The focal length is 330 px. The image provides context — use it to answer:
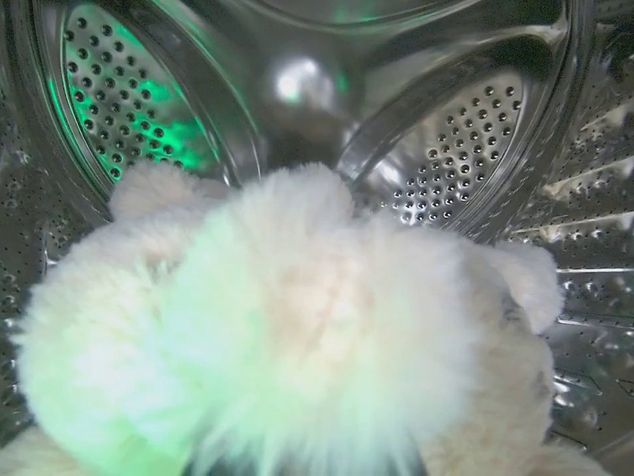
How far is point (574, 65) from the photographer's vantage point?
0.294m

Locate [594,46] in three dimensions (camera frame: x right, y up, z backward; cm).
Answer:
(24.4, 16.8, -27.2)

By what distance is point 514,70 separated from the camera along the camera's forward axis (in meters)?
0.328

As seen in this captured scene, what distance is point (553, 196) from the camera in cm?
31.2

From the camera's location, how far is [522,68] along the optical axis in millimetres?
323

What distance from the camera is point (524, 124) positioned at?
0.343 meters

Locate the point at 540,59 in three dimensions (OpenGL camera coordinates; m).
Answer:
(0.221, 0.176, -0.312)

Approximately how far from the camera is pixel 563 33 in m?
0.288

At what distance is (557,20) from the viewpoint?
0.286m

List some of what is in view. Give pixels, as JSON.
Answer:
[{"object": "fluffy cream plush toy", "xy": [287, 317]}]

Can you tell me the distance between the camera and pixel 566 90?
1.007 ft

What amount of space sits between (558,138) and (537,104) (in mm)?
42
